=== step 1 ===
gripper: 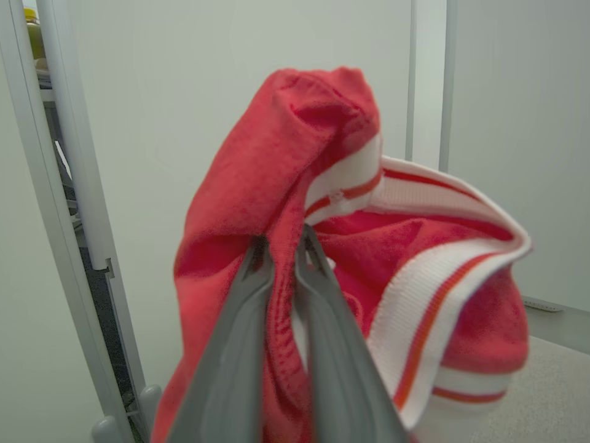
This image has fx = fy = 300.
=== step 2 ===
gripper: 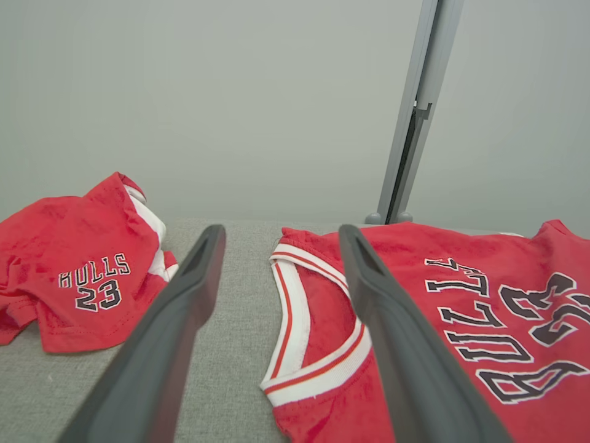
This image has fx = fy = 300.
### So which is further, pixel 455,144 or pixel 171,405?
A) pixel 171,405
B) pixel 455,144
B

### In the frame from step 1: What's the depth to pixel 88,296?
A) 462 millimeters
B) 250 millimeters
A

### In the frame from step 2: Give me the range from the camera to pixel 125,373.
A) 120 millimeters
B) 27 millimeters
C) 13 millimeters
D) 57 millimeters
D

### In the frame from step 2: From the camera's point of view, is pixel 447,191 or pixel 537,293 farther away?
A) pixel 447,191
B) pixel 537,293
A

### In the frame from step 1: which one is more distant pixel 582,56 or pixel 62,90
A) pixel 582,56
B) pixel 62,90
A

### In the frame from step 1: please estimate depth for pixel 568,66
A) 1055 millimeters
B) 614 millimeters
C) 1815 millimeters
B

